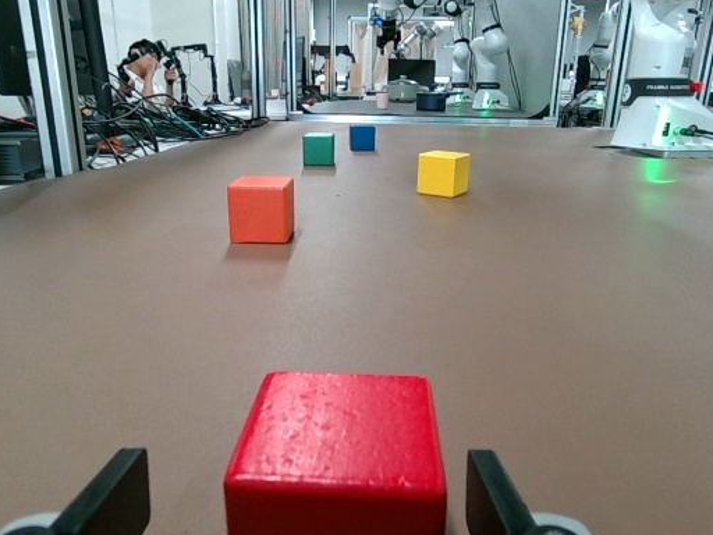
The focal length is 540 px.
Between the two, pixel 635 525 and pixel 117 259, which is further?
pixel 117 259

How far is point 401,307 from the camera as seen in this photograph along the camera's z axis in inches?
13.21

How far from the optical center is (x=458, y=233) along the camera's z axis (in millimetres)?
505

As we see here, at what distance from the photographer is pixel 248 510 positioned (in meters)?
0.121

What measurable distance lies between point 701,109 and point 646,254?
84.0cm

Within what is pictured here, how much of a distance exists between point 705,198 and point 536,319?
510 millimetres

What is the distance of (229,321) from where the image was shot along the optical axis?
1.024 feet

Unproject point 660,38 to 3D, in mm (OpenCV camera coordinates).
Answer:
(600, -453, 1064)

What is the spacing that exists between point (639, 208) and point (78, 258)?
1.924 ft

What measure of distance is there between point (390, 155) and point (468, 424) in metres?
0.871

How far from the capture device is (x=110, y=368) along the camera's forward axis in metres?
0.257

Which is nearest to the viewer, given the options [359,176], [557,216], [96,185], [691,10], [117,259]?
[117,259]

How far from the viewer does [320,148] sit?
890 millimetres

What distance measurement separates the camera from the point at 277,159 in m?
0.959

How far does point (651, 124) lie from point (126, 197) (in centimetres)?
100.0

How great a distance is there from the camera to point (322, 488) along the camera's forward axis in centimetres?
12.0

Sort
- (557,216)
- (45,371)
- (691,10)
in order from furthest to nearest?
(691,10) → (557,216) → (45,371)

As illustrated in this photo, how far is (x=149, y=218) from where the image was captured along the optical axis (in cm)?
53.4

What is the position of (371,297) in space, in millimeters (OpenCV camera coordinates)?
(9, 19, 349)

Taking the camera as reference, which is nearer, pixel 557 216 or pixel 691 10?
pixel 557 216

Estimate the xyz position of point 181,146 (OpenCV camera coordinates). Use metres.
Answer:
(-0.370, -0.255, 1.125)

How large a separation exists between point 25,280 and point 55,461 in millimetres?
216
